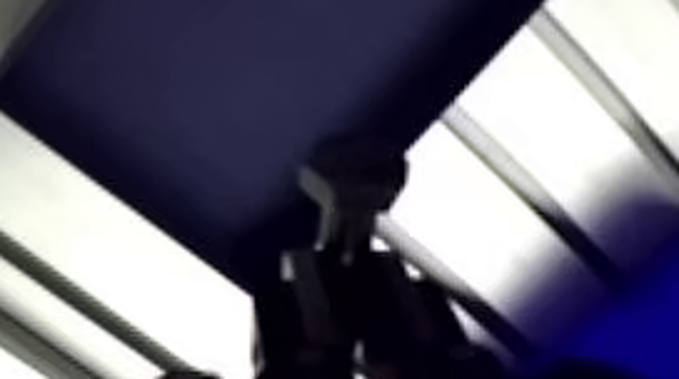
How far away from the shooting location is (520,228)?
1.280 feet

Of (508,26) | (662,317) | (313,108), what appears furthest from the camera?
(662,317)

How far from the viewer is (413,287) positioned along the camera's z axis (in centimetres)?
16.6

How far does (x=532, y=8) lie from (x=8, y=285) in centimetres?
22.2

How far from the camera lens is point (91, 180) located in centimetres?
34.6

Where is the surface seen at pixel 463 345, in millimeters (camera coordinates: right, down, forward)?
(20, 24, 148)

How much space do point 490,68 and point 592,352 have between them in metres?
0.130

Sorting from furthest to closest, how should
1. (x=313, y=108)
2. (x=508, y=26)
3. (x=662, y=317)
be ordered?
1. (x=662, y=317)
2. (x=313, y=108)
3. (x=508, y=26)

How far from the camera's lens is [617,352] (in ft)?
1.267

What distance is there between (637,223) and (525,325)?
0.216ft

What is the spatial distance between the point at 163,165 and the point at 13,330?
93 millimetres

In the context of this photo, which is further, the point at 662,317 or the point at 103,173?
the point at 662,317

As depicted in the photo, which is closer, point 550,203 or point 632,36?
point 632,36

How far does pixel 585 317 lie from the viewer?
0.413 m

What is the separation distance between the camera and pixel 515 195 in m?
0.385

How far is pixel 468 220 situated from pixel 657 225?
9.0 cm

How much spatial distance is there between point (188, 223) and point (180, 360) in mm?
66

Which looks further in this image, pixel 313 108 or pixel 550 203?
pixel 550 203

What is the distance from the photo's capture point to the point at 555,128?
37.5cm

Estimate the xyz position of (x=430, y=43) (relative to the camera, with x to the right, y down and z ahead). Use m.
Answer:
(0.034, -0.052, 0.344)

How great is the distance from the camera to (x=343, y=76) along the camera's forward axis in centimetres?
34.3

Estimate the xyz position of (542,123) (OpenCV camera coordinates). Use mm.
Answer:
(81, -26, 373)

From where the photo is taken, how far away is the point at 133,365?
0.381 metres
